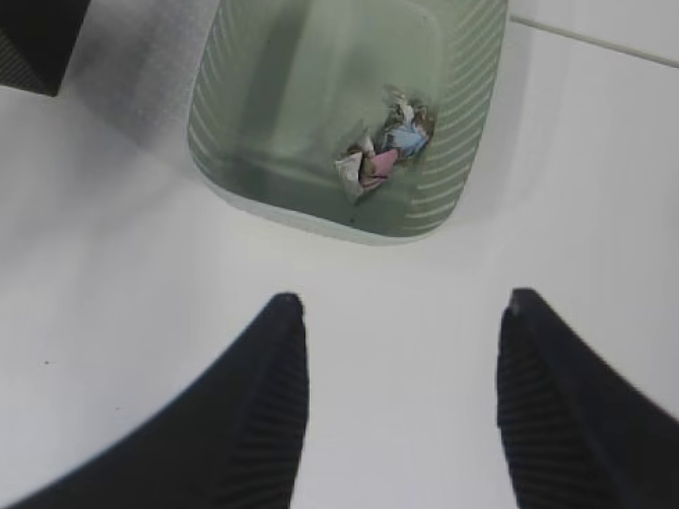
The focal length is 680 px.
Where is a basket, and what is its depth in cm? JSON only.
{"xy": [350, 56], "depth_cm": 46.7}
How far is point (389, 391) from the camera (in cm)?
41.4
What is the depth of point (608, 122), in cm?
49.5
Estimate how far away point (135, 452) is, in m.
0.073
